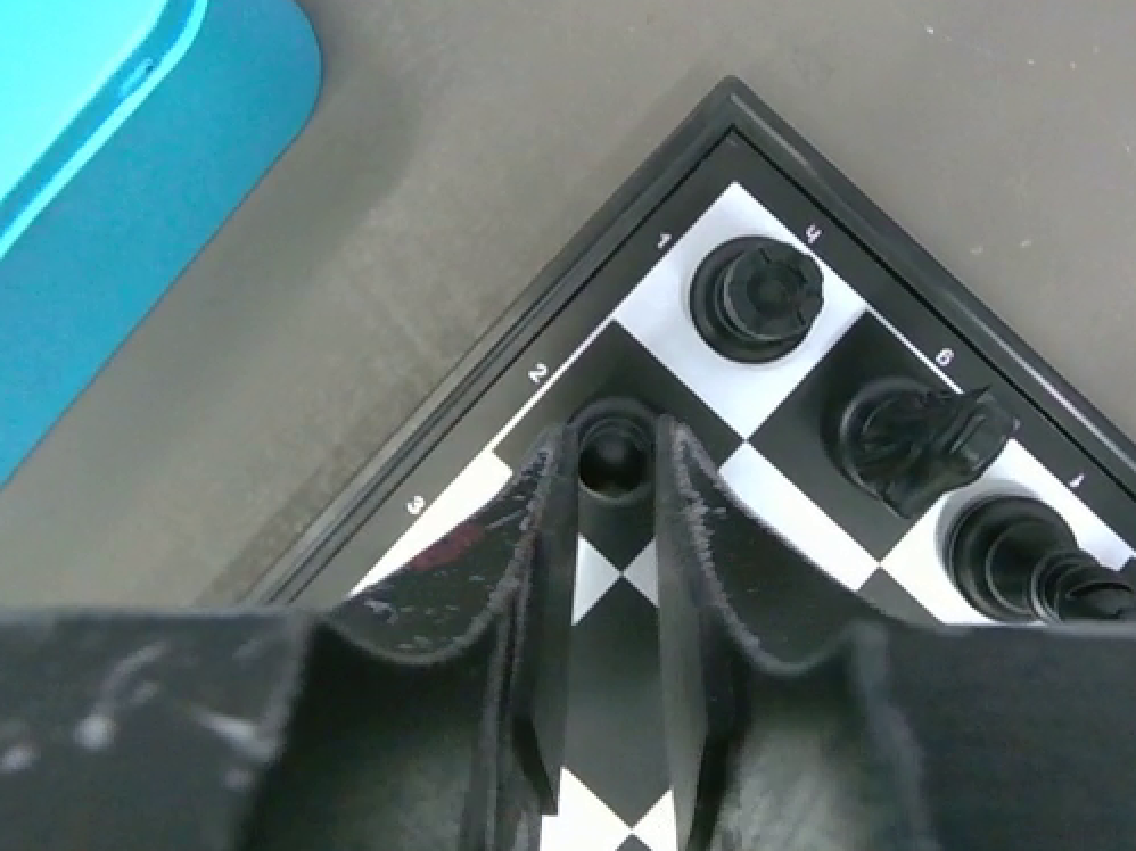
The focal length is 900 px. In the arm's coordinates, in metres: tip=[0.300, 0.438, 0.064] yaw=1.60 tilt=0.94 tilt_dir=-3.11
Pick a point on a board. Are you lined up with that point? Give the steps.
Board: at (599, 328)
Going straight down, the gripper lands at: (621, 438)
Error right in the picture ≈ -0.004 m
Error up in the picture ≈ 0.021 m
Picture right, in the arm's axes = (cos(yaw), sin(yaw)) = (cos(1.60), sin(1.60)) = (-0.029, 1.000)
Picture up, in the arm's axes = (-sin(yaw), cos(yaw)) = (-1.000, -0.029)
Move = error right × picture right + error up × picture up = -0.004 × (-0.029, 1.000) + 0.021 × (-1.000, -0.029) = (-0.021, -0.005) m
Target = tip + move = (0.300, 0.438) + (-0.021, -0.005) = (0.279, 0.433) m
Distance to move = √((-0.021)² + (-0.005)²) = 0.022 m
Lined up (within 0.02 m)? 0.022 ≥ 0.02, so no
